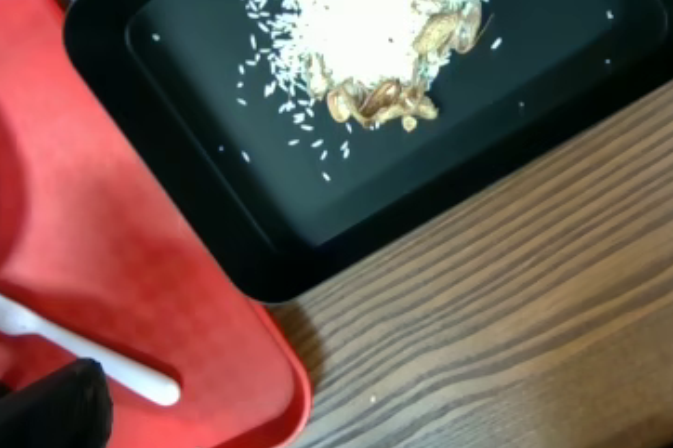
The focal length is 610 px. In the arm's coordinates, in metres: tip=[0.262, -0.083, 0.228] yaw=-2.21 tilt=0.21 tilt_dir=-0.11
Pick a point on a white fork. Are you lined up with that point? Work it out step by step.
White fork: pixel (13, 318)
Spot straight below the gripper: (447, 129)
Error right in the picture ~ -0.276 m
Error up in the picture ~ -0.132 m
Picture right, in the arm's axes = (cos(yaw), sin(yaw)) = (cos(-2.21), sin(-2.21)) = (-0.597, -0.803)
Picture up, in the arm's axes = (-sin(yaw), cos(yaw)) = (0.803, -0.597)
Move = error right * picture right + error up * picture up = -0.276 * (-0.597, -0.803) + (-0.132) * (0.803, -0.597) = (0.059, 0.300) m
Goal = tip + move = (0.262, -0.083) + (0.059, 0.300) = (0.321, 0.217) m
Length of the move = sqrt(0.059**2 + 0.300**2) = 0.306 m
Lined up (within 0.02 m)? 0.306 >= 0.02, so no
